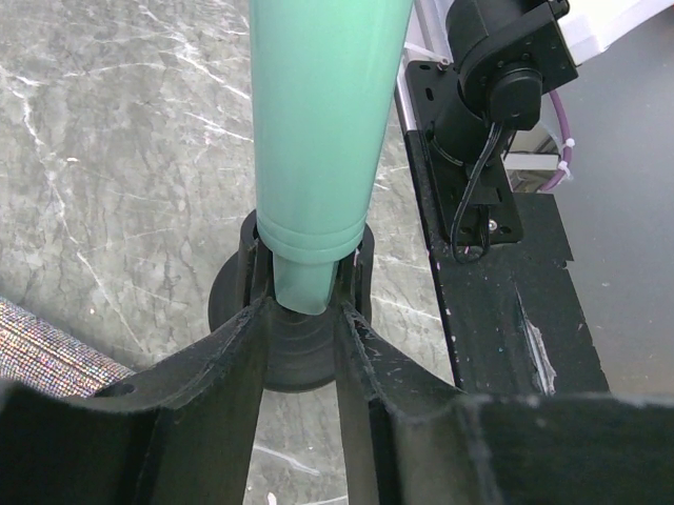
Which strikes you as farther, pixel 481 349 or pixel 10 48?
pixel 10 48

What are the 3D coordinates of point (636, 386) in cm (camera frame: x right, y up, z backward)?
(22.6, -10.2, -35.1)

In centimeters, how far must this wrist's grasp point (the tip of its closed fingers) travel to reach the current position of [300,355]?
15.8

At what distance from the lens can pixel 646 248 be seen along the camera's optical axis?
41.2 centimetres

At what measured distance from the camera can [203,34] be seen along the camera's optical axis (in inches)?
16.95

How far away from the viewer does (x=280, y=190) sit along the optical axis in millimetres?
119

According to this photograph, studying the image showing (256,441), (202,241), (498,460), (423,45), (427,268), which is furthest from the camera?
(423,45)

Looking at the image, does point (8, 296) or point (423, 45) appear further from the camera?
point (423, 45)

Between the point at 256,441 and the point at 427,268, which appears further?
the point at 427,268

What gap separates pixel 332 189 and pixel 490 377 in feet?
0.876

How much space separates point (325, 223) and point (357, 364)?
46mm

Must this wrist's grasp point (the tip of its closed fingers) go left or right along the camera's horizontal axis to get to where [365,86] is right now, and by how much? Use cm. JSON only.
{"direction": "right", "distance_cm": 1.9}

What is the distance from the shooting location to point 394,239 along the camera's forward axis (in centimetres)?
37.1

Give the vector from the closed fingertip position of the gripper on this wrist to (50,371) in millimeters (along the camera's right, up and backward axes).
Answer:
(-148, -49, -97)

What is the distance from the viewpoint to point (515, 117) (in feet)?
1.042

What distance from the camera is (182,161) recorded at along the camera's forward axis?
1.200 feet

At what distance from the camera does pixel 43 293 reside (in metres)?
0.300

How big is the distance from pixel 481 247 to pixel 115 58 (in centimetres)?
36.2

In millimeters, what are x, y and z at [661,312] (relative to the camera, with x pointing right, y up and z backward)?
(268, -50, -384)

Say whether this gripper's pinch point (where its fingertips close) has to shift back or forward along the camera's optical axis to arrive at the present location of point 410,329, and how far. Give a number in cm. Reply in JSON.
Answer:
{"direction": "forward", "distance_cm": 19.1}

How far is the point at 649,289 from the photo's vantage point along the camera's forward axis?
39.3 centimetres

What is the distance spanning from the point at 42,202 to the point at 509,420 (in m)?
0.379

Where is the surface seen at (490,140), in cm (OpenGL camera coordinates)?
(11.4, 8.4, -34.6)

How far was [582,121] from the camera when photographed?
0.468 meters

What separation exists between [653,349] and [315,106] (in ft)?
1.267

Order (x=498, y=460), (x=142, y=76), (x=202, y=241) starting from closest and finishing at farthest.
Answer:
(x=498, y=460) < (x=202, y=241) < (x=142, y=76)

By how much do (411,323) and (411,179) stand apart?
0.133m
